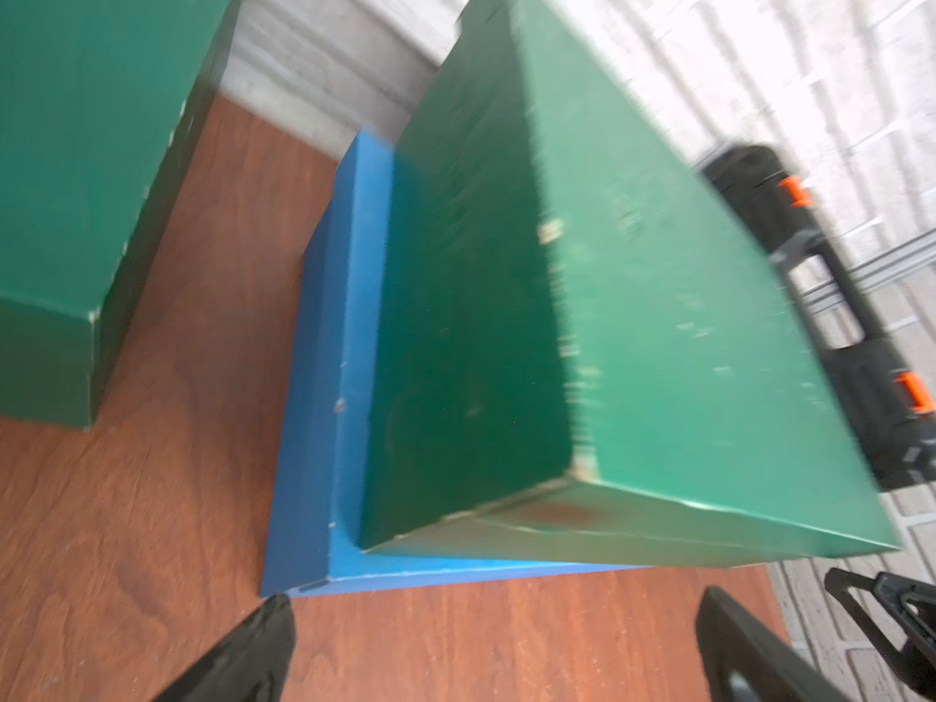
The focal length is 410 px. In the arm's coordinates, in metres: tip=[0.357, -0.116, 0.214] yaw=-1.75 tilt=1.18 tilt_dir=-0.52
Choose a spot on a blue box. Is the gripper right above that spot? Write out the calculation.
Blue box: at (316, 561)
Spot straight below the gripper: (266, 636)
Offset right in the image ≈ -0.012 m (measured in the arm's xy plane; from this camera angle, the point appears right of the landing spot)
Offset up in the image ≈ 0.021 m
Image right, in the arm's axes = (cos(yaw), sin(yaw)) = (cos(-1.75), sin(-1.75)) = (-0.178, -0.984)
Image up, in the arm's axes = (-sin(yaw), cos(yaw)) = (0.984, -0.178)
Move = offset right × image right + offset up × image up = -0.012 × (-0.178, -0.984) + 0.021 × (0.984, -0.178) = (0.023, 0.008) m
New position = tip + move = (0.357, -0.116) + (0.023, 0.008) = (0.380, -0.108) m
Distance to move = √(0.023² + 0.008²) = 0.024 m
Lined up (within 0.02 m)? 0.024 ≥ 0.02, so no
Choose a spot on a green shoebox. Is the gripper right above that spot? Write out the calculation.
Green shoebox: at (73, 87)
Spot straight below the gripper: (266, 636)
Offset right in the image ≈ -0.150 m
Offset up in the image ≈ 0.167 m
Image right, in the arm's axes = (cos(yaw), sin(yaw)) = (cos(-1.75), sin(-1.75)) = (-0.178, -0.984)
Image up, in the arm's axes = (-sin(yaw), cos(yaw)) = (0.984, -0.178)
Move = offset right × image right + offset up × image up = -0.150 × (-0.178, -0.984) + 0.167 × (0.984, -0.178) = (0.191, 0.118) m
New position = tip + move = (0.357, -0.116) + (0.191, 0.118) = (0.548, 0.002) m
Distance to move = √(0.191² + 0.118²) = 0.225 m
Lined up (within 0.02 m)? 0.225 ≥ 0.02, so no
